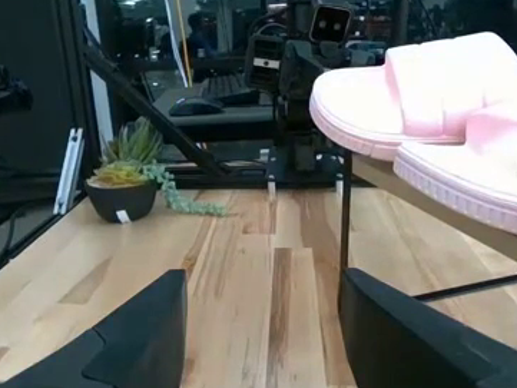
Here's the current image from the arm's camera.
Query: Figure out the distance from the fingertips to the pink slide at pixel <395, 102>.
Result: around 23.5 cm
